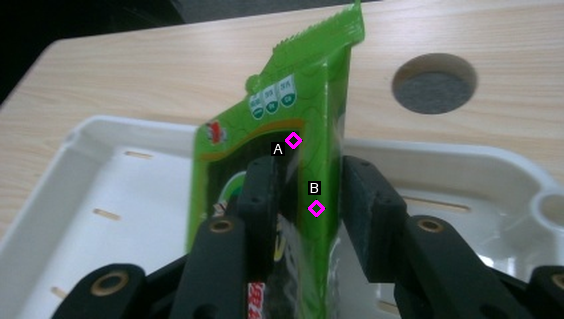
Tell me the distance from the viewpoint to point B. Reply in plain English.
3.3 inches.
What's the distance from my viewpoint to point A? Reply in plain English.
Roughly 3.8 inches from the viewpoint.
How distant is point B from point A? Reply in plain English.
About 0.9 inches apart.
